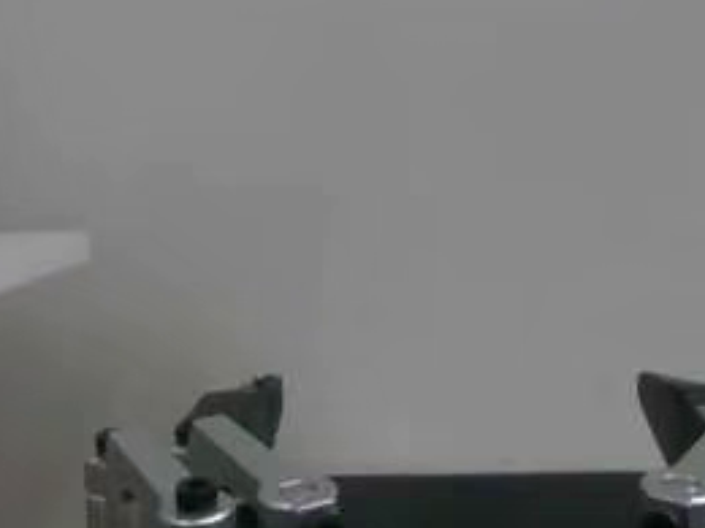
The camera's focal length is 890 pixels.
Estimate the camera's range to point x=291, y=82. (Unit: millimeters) 657 mm
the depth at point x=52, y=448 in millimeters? 785 mm
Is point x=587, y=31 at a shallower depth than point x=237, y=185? Yes
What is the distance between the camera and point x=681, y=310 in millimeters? 611 mm
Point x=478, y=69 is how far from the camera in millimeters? 614 mm
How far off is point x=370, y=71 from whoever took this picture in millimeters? 638 mm
